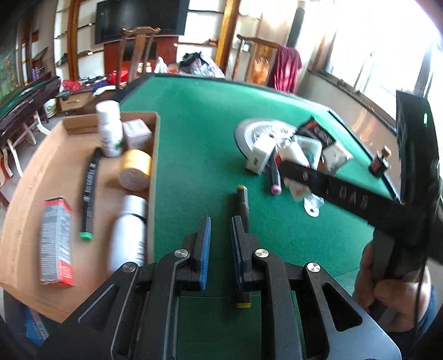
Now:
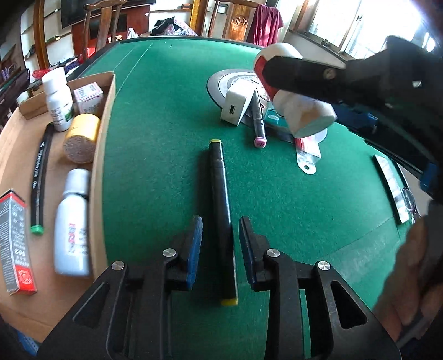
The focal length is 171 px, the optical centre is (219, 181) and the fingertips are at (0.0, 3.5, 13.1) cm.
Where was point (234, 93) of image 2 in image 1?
[257, 149]
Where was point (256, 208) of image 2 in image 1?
[268, 240]
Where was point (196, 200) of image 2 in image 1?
[224, 233]
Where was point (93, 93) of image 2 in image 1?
[143, 132]
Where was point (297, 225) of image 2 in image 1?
[299, 255]
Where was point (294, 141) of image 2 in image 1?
[303, 188]
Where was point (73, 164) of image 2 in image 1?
[123, 189]
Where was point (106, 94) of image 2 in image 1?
[153, 134]
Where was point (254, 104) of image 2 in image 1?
[273, 157]
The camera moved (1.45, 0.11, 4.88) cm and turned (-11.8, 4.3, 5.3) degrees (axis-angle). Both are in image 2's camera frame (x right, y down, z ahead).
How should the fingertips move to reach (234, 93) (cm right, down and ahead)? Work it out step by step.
Match in image 1: (257, 149)
Lens distortion: too large to triangulate
Estimated depth ≈ 16.6 cm
Right of the camera ≈ 1.6 cm
Down from the camera ≈ -9.4 cm
Offset = (right, down, depth) - fingertips = (1.6, -9.4, 16.6) - (0.0, 3.5, 13.1) = (1.6, -12.9, 3.5) cm
Between the fingers? no
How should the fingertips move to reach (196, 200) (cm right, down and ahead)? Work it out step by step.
Match in image 1: (224, 233)
Lens distortion: small
Corrected for the turn = (224, 233) rotated by (11.8, -4.3, -5.3) degrees = (214, 196)
Disparity in x = 214 - 196 = 18 px
Pixels from centre = 214 - 219 = -5 px
Depth = (focal length × move right - pixels from centre × move ahead) / disparity = (171 × 1.45 - (-5) × 4.88) / 18 = (247.95 - (-24.4)) / 18 = 272.35 / 18 = 15.1 cm
Right of the camera = (x - centre x) × depth / focal length = (196 - 219) × 15.1 / 171 = -2.0 cm
Down from the camera = (y - centre y) × depth / focal length = (200 - 181) × 15.1 / 171 = 1.7 cm
Offset = (right, down, depth) - fingertips = (-2.0, 1.7, 15.1) - (0.0, 3.5, 13.1) = (-2.0, -1.8, 2.0) cm
Between the fingers? no
